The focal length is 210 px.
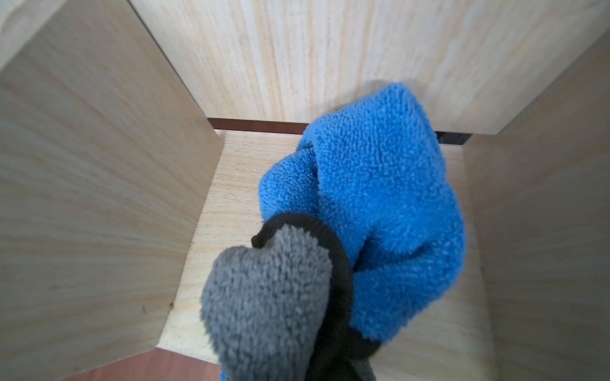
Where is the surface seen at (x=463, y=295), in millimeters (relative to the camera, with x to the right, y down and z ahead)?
(88, 52, 112)

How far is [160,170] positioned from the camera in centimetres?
10.9

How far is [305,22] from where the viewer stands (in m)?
0.084

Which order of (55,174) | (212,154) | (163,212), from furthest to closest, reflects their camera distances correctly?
1. (212,154)
2. (163,212)
3. (55,174)

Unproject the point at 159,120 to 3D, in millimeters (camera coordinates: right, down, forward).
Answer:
(-68, -32, 106)

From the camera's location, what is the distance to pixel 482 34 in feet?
0.250

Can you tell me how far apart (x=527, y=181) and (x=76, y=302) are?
19.1 cm

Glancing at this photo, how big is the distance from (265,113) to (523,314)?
6.10 inches

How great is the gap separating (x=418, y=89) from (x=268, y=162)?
0.094 metres

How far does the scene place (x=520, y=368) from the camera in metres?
0.091

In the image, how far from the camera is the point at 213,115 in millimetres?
143

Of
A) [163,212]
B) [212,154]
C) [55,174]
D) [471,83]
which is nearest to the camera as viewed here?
[55,174]

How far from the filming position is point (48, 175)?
0.070 metres

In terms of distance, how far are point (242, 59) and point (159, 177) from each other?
69 millimetres

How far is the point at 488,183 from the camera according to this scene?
4.57 inches

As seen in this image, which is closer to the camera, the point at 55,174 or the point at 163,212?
the point at 55,174

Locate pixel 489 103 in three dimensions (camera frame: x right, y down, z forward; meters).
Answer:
(0.090, -0.038, 0.100)

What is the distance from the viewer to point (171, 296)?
123mm

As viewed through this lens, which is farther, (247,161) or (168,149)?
(247,161)

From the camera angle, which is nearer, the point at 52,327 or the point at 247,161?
the point at 52,327

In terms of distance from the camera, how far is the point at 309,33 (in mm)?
87

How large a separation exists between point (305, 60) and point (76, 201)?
0.343 feet

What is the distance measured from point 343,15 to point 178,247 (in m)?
0.135
